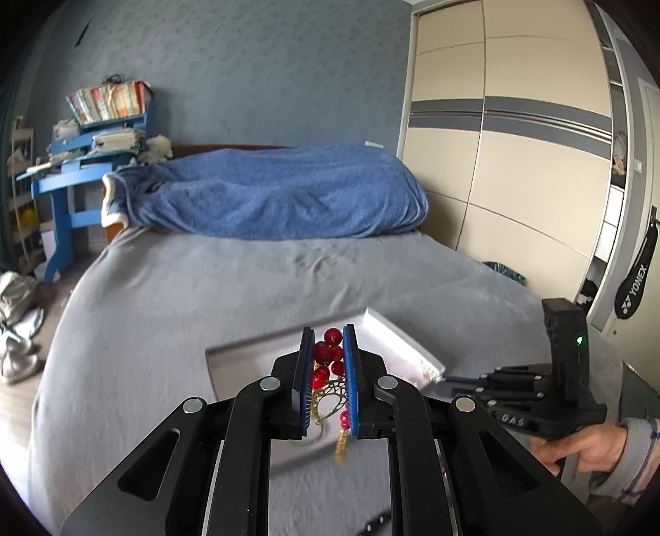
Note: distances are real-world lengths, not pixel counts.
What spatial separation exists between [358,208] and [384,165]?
0.959 feet

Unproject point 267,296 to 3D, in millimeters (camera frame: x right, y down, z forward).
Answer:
(-134, 50, 527)

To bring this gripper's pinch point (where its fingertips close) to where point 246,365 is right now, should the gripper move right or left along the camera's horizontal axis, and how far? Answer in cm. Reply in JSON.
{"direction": "left", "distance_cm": 12.1}

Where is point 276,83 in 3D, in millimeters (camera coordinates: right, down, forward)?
(-363, -1289, 1361)

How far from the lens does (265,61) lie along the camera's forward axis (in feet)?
4.097

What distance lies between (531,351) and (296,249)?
0.735 metres

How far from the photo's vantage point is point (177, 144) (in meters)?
1.245

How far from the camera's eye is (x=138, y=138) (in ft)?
2.669

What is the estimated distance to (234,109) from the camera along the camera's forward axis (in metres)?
1.333

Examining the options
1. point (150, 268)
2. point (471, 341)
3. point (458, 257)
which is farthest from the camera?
point (458, 257)

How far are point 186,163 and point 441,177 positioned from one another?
1.624m

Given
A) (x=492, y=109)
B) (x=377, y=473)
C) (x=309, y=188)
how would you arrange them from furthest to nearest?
(x=492, y=109)
(x=309, y=188)
(x=377, y=473)

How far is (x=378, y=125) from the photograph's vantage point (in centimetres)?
180.1

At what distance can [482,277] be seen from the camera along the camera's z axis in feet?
2.469

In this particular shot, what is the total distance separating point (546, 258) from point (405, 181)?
2.865 feet

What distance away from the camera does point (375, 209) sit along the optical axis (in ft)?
3.333

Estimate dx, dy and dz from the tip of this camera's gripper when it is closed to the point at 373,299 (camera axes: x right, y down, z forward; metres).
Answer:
(0.099, 0.027, 0.446)

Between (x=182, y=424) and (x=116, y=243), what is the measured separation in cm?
80.7

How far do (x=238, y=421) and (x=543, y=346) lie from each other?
64.6cm

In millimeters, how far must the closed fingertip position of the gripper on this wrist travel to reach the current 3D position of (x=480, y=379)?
191

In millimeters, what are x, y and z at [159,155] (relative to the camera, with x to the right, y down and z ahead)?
(-1008, -689, 1133)

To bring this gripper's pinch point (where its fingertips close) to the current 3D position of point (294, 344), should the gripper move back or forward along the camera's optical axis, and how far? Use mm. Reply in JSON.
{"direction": "forward", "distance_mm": 260}

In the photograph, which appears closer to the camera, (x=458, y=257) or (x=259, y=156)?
(x=458, y=257)

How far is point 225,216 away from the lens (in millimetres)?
866

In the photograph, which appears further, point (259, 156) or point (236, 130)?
point (236, 130)

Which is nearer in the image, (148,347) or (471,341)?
(148,347)

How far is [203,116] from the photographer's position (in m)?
1.265
